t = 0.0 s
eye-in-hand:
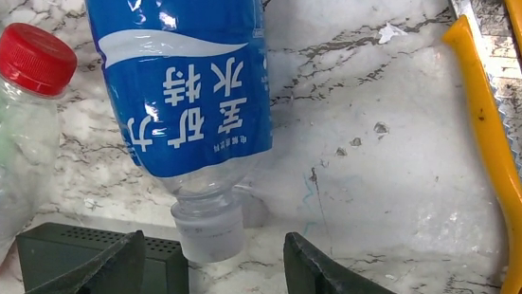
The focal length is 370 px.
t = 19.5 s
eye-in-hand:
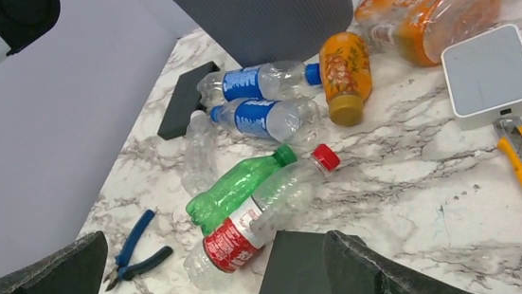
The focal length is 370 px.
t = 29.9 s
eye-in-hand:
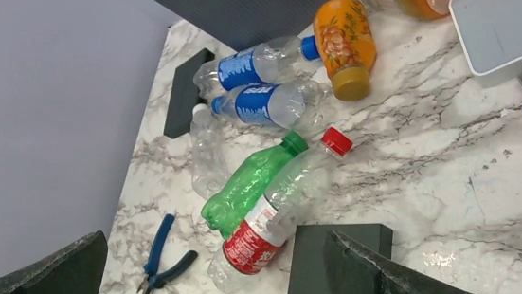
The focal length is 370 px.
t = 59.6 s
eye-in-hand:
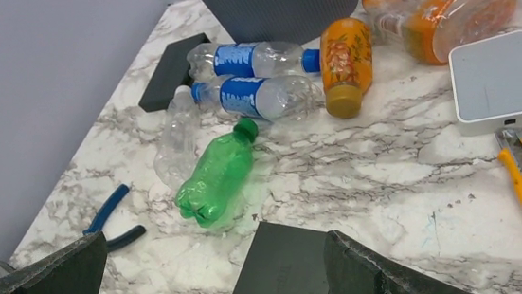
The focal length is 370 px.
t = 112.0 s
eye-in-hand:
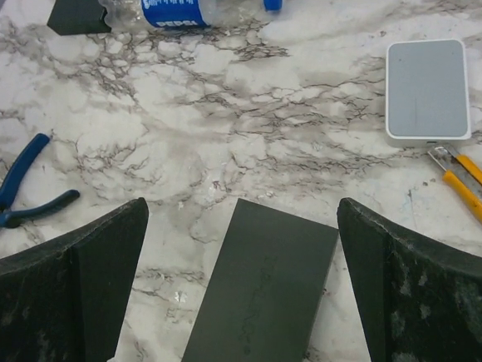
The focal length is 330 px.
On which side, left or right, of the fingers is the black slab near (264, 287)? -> Aligning the TCP with the black slab near (264, 287) requires a shift to the right.
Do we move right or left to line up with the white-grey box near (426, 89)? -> Compared with the jaws, the white-grey box near (426, 89) is off to the right.
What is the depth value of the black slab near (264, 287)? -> The distance from the camera to the black slab near (264, 287) is 29 cm.
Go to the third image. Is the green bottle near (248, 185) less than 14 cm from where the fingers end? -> nope
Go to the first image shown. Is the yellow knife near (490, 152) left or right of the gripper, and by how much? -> In the left-right direction, the yellow knife near (490, 152) is displaced from the claw by 10 cm right.
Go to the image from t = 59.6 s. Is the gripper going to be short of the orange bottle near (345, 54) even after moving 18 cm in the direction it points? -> yep
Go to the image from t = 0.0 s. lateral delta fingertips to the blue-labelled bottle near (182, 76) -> Measured left/right from the fingertips, the blue-labelled bottle near (182, 76) sits 1 cm left.
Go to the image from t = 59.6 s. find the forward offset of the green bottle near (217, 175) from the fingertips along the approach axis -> Measured along the approach axis, the fingertips are short of the green bottle near (217, 175) by 22 cm.
